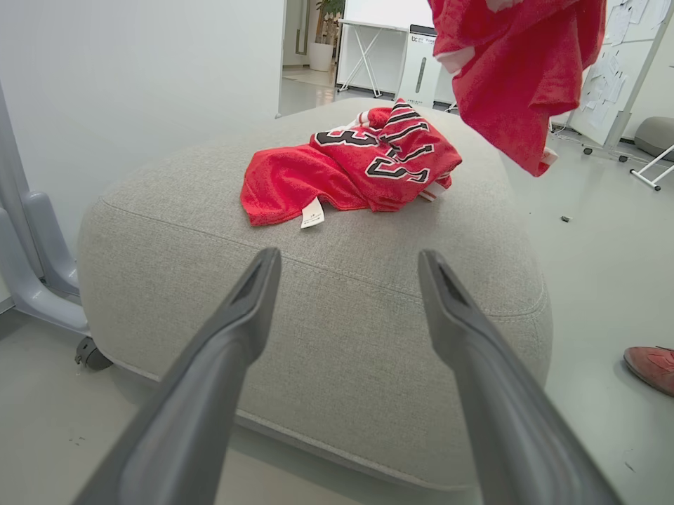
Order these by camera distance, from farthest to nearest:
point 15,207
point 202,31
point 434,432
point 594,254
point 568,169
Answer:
point 568,169 > point 594,254 > point 202,31 > point 15,207 > point 434,432

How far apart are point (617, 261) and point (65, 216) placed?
4.787 feet

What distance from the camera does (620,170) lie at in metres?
2.158

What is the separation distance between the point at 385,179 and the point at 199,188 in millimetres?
201

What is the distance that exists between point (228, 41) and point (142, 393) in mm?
851

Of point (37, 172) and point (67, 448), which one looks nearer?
point (67, 448)

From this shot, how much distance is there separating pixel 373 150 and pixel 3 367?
641 mm

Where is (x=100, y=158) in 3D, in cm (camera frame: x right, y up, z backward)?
(-44.2, 17.7, -63.0)

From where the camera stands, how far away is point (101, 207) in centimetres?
37.1

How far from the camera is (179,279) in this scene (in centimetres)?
33.6

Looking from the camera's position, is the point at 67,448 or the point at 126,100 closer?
the point at 67,448

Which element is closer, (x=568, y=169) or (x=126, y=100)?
(x=126, y=100)

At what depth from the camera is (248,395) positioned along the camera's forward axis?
0.369 m

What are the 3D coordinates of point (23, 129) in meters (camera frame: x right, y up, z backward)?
(-0.468, 0.184, -0.489)

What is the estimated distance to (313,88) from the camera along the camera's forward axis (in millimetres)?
3550

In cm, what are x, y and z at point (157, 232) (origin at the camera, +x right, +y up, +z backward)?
(-18.0, 2.0, -34.4)

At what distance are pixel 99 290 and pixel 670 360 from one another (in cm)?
97.3

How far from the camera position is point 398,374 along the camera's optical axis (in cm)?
30.2

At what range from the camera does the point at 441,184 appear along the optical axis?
0.389 meters

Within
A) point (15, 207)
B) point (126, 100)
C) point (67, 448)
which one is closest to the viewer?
point (67, 448)

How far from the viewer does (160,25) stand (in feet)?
2.181

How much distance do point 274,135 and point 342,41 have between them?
338.4 cm

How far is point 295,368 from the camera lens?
0.327m
